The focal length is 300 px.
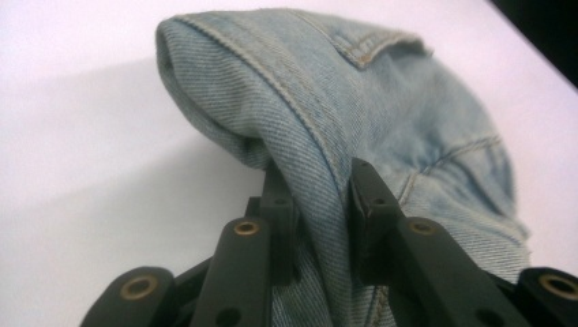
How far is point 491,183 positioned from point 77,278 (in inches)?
10.69

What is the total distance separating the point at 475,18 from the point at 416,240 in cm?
43.8

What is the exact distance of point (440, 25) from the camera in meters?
0.340

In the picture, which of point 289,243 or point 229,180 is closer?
point 289,243

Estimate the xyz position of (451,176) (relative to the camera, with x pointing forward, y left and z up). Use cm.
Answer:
(21.5, -11.9, -0.9)

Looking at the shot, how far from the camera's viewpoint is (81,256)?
11.9 centimetres

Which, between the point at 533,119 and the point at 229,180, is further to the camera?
the point at 533,119

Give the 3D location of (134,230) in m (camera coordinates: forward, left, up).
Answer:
(0.130, 0.068, -0.030)

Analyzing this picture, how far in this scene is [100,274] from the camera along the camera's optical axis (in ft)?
0.387

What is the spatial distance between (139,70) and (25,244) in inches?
4.05

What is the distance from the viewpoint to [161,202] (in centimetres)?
14.0

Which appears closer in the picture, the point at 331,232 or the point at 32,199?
the point at 331,232

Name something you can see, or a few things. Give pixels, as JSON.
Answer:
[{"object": "denim", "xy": [409, 116]}]

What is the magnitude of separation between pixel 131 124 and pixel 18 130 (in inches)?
1.79

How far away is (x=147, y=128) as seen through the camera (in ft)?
0.507

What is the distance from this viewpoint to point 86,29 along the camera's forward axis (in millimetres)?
170

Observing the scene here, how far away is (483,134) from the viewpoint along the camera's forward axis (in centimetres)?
26.2

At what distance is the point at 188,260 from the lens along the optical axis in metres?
0.132
